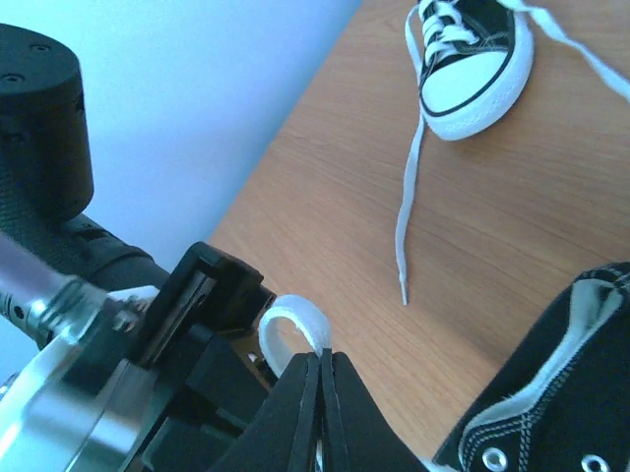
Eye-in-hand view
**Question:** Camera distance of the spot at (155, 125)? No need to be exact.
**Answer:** 23 in

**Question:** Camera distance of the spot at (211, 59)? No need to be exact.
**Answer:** 23 in

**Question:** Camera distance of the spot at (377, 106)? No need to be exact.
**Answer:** 17 in

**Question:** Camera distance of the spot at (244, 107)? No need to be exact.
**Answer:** 25 in

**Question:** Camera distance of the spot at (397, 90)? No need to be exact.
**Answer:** 17 in

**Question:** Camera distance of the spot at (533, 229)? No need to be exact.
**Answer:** 10 in

